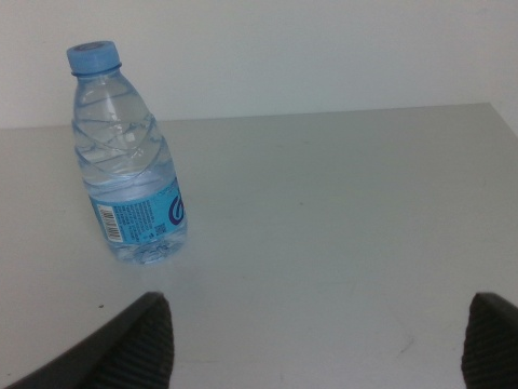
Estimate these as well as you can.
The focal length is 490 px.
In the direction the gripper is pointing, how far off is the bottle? Approximately 22.6 cm
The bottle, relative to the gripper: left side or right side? Left
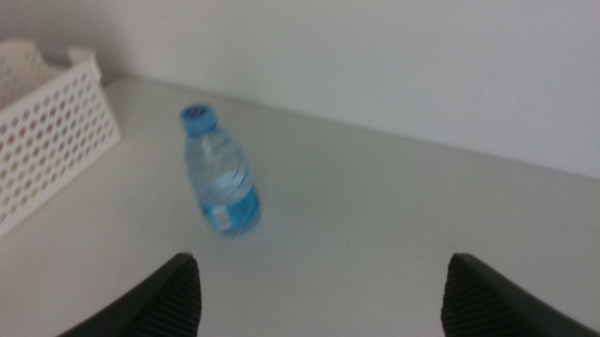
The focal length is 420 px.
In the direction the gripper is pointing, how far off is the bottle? Approximately 29.4 cm
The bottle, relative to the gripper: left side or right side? Left
